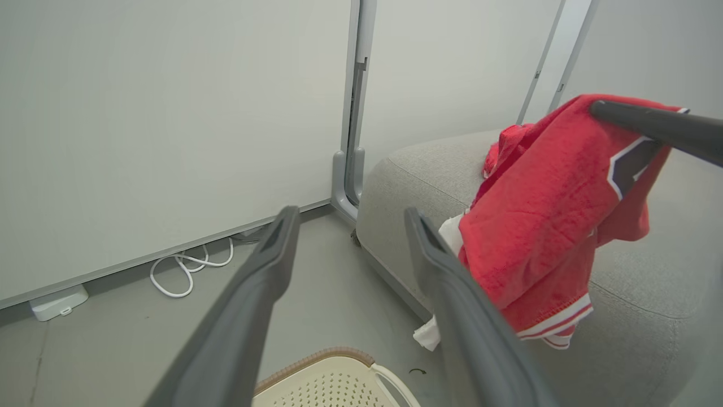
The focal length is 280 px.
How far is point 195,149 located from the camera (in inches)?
22.89

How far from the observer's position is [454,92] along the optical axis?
1.02 meters

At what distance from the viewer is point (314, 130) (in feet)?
2.44

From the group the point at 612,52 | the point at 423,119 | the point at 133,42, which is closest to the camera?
the point at 133,42

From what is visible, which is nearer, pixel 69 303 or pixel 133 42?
pixel 133 42

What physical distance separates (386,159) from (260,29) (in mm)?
371

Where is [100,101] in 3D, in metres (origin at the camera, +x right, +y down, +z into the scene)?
(-0.446, -0.161, 0.452)

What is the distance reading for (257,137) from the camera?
654 millimetres

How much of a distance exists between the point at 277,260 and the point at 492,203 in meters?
0.17

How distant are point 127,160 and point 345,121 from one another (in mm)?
511

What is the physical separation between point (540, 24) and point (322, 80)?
3.481ft

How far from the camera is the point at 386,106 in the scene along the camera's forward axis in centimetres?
86.0

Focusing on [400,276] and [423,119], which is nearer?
[400,276]

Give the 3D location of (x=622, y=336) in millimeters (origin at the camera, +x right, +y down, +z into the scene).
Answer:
(286, 154, 286)

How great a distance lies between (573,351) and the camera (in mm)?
315

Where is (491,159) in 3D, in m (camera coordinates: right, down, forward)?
(0.213, -0.058, 0.450)

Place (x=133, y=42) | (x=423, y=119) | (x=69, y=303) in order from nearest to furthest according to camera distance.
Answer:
(x=133, y=42)
(x=69, y=303)
(x=423, y=119)

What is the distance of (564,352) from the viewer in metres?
0.32

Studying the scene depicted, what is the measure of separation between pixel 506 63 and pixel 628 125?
1177 millimetres

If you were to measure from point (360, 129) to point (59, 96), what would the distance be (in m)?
0.65

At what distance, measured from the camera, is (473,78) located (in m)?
1.05

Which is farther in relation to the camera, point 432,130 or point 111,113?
point 432,130

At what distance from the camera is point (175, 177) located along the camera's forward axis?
0.58 metres
